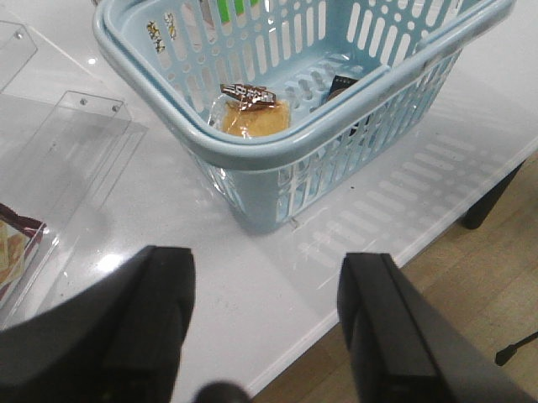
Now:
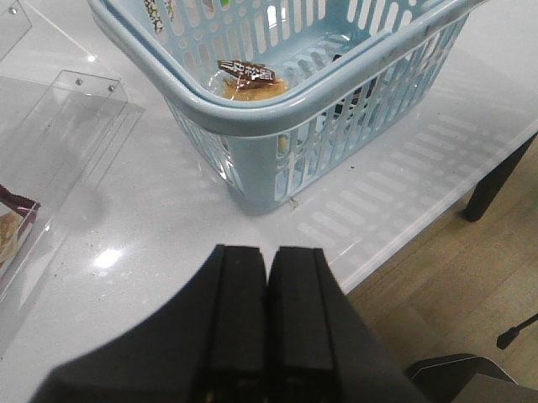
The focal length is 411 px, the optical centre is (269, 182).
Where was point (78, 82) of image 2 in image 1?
[83, 102]
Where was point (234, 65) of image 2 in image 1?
[237, 88]
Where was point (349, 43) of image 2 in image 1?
[349, 62]
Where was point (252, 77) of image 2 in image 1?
[254, 100]
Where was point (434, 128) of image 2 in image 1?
[432, 147]
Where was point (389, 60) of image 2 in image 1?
[387, 95]
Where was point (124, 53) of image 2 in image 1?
[131, 85]
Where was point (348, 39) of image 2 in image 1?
[348, 58]
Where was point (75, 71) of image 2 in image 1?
[80, 92]
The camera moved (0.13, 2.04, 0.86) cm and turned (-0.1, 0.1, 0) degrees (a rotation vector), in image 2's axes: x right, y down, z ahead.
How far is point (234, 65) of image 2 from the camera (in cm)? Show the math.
Same point in image 1: (237, 88)
Lens distortion: small
Corrected for the turn = (237, 88) rotated by (0.1, -0.1, 0) degrees = (236, 87)
Shift in y = 87 - 65 = 22 px
Pixels from centre = 87 - 182 = -95 px
Depth = (focal length · move down - pixels from centre · move ahead) / shift = (411 · 2.04 - (-95) · 0.86) / 22 = (838.44 - (-81.7)) / 22 = 920.14 / 22 = 41.8 cm
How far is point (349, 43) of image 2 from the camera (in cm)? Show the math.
Same point in image 1: (349, 62)
Lens distortion: small
Corrected for the turn = (349, 62) rotated by (0.1, -0.1, 0) degrees = (348, 61)
Shift in y = 61 - 43 = 18 px
Pixels from centre = 61 - 182 = -121 px
Depth = (focal length · move down - pixels from centre · move ahead) / shift = (411 · 2.04 - (-121) · 0.86) / 18 = (838.44 - (-104.06)) / 18 = 942.5 / 18 = 52.4 cm
